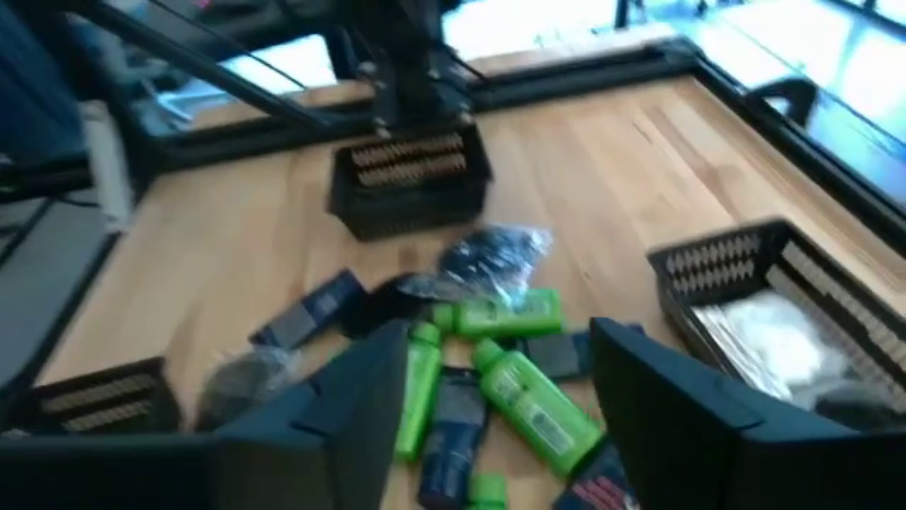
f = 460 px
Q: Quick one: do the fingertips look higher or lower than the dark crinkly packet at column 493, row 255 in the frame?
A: lower
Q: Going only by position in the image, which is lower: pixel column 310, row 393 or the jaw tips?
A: pixel column 310, row 393
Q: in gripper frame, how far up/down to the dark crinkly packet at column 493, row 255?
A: 86 mm down
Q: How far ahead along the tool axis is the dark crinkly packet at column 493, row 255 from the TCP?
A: 280 mm
